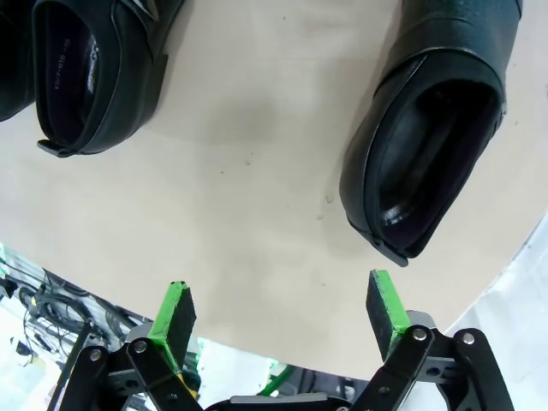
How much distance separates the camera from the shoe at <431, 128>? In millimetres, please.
182
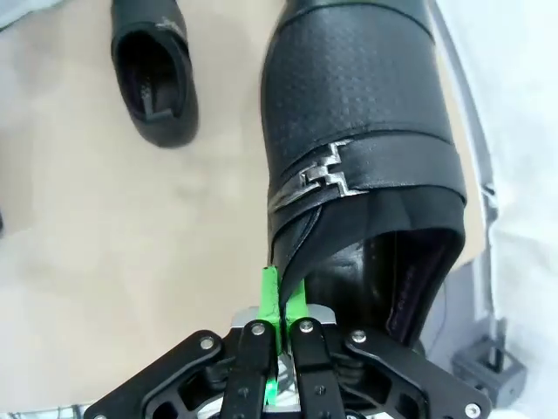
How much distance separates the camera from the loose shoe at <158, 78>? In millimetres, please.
317
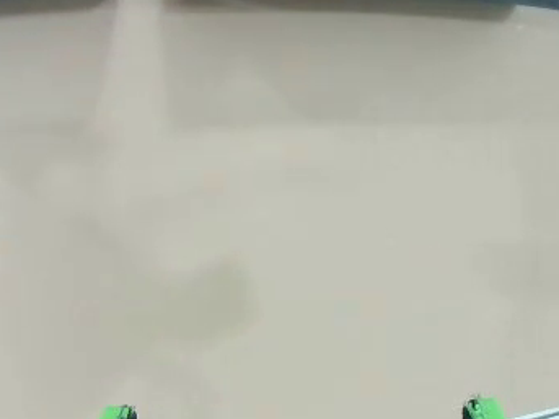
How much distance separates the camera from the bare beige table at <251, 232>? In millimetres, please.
344
